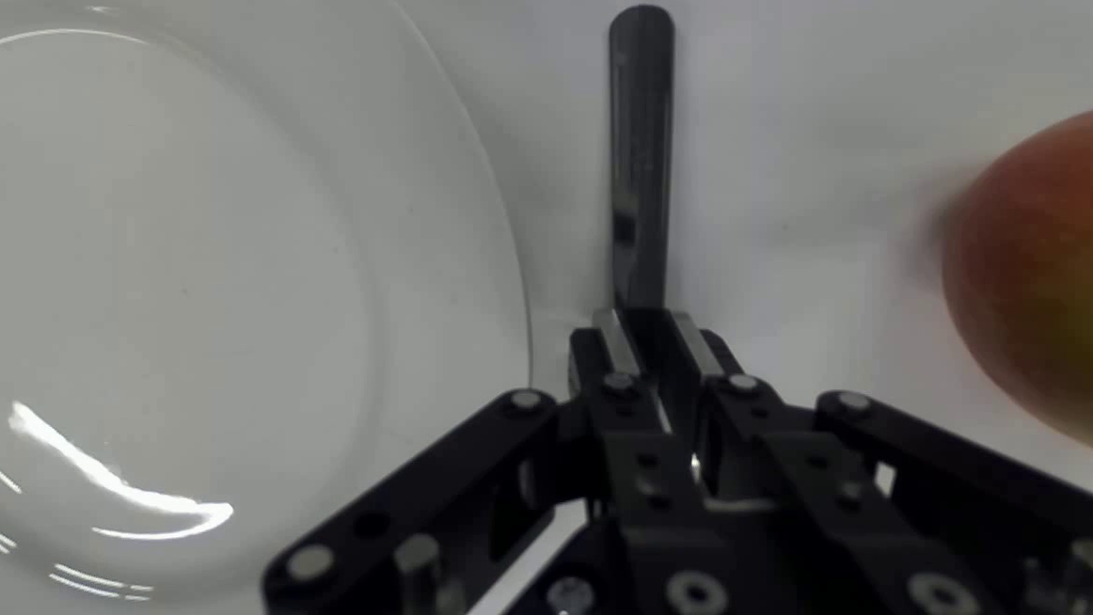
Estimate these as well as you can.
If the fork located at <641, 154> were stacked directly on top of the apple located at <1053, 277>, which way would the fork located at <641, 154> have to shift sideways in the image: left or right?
right

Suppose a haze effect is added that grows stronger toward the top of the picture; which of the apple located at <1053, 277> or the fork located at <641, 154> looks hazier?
the fork

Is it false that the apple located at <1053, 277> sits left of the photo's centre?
yes

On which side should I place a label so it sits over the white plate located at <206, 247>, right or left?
left

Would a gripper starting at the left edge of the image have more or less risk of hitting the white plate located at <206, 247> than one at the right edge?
more

